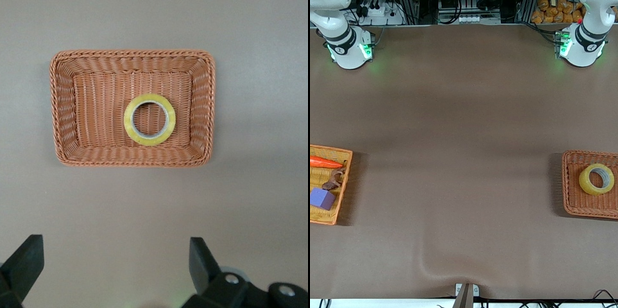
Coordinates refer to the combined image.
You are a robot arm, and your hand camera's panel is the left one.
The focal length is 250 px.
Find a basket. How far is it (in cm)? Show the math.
Pixel: (67, 115)
Opposite edges: (52, 108), (213, 108)
Span in pixels = 213 - 52 = 161 px
Real span: about 34.7 cm
Distance from the camera = focal length * real span / span in pixels = 250 * 34.7 / 161 = 53.9 cm
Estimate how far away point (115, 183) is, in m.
0.632
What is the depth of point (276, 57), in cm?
56.4
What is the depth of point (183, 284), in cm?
68.1
